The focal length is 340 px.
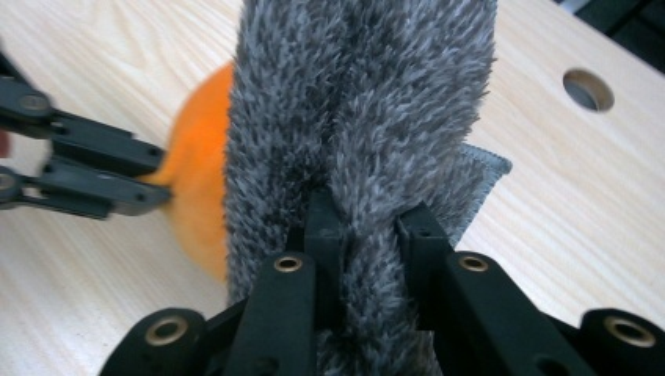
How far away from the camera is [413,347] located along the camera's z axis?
7.9cm

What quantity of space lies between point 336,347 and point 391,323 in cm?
1.5

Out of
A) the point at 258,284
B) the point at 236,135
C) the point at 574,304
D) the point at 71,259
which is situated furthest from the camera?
the point at 574,304

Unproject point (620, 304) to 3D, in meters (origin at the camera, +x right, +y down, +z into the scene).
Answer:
(0.194, 0.078, 0.227)

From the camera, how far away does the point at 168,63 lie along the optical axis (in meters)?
0.248

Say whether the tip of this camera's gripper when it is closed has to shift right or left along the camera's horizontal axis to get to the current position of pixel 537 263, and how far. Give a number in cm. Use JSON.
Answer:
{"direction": "right", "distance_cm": 13.1}

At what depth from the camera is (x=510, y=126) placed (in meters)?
0.276

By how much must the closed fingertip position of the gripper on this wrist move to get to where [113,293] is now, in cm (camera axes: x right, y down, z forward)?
(-12.6, 4.8, 7.0)

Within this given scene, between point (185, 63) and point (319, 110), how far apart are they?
207mm

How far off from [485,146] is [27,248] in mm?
304

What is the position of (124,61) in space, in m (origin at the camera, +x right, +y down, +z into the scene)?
(-0.148, -0.092, 0.243)

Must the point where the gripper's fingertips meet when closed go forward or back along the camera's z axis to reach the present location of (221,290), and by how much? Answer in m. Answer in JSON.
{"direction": "forward", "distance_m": 0.079}

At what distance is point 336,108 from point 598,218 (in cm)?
26.1

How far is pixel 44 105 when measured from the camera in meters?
0.132

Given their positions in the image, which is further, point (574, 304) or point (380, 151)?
point (574, 304)

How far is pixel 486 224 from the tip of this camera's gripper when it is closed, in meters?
0.158

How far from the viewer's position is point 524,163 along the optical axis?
0.262 m

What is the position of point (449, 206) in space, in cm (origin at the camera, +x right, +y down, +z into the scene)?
(4.0, 0.6, 11.5)

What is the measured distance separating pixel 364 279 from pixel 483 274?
26 mm

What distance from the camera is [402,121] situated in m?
0.081

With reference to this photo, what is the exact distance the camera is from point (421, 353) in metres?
0.080

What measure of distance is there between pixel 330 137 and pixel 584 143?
28.5cm

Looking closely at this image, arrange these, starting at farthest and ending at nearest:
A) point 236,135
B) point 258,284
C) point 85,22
1. point 85,22
2. point 236,135
3. point 258,284

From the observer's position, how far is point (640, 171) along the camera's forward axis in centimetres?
27.8

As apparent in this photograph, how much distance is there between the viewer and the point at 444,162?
3.44 inches

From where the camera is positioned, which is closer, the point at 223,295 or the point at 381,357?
the point at 381,357

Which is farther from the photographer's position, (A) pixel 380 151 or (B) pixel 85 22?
(B) pixel 85 22
